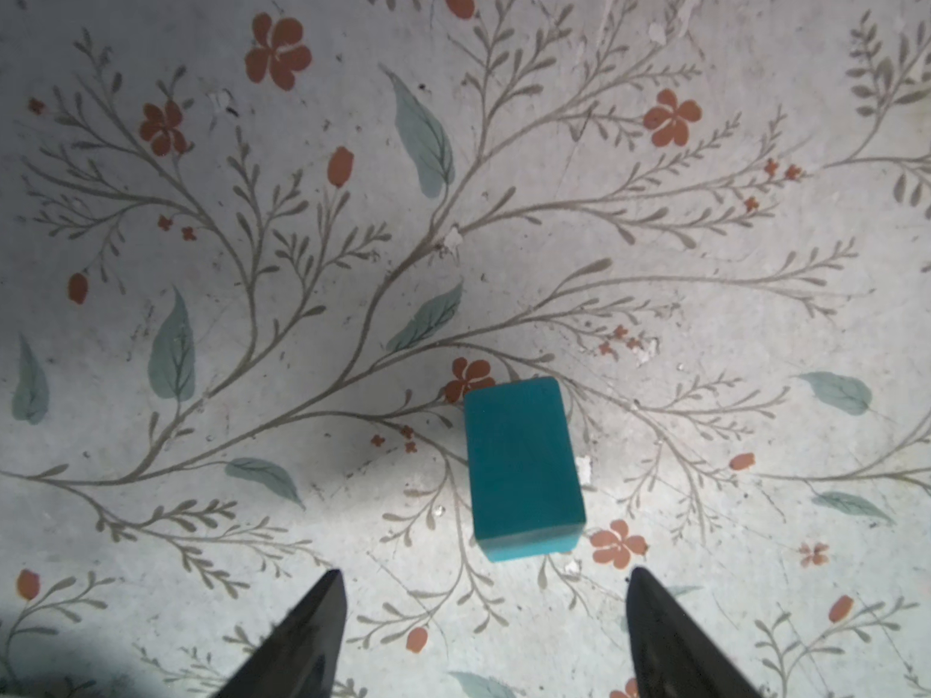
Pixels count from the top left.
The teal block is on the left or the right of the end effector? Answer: Right
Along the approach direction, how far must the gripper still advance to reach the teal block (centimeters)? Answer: About 2.8 centimeters
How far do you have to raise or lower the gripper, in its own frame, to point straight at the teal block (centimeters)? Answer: Up: 1.4 centimeters
